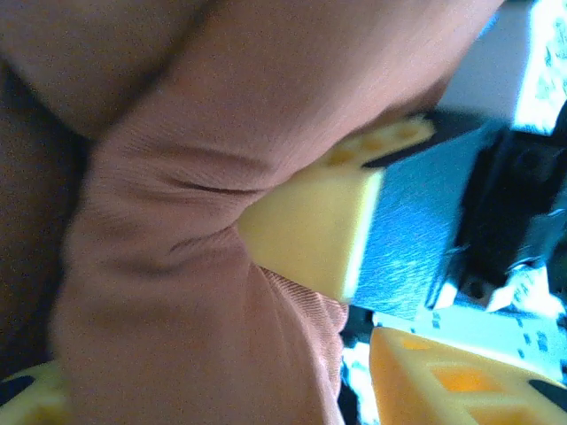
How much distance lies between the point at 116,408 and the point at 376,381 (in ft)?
0.203

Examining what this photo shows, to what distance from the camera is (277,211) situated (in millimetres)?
91

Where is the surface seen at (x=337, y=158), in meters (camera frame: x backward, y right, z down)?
(-0.089, 0.015, -0.014)

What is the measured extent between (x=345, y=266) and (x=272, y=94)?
0.161 ft

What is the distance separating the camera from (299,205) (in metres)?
0.089

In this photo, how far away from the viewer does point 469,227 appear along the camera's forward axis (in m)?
0.114

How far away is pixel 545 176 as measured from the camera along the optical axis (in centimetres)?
10.2

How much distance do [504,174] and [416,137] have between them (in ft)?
0.131

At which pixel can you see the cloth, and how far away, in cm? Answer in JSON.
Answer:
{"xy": [195, 177], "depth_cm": 6.6}

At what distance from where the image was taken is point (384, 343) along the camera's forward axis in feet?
0.272

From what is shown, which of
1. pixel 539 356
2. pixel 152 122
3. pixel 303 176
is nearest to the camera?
pixel 152 122

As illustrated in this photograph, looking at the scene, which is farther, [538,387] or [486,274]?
[486,274]

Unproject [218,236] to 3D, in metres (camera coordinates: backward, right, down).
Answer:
(-0.078, -0.013, 0.005)

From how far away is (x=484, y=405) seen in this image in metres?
0.058

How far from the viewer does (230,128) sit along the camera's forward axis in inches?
2.50

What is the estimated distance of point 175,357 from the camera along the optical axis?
6.7 centimetres
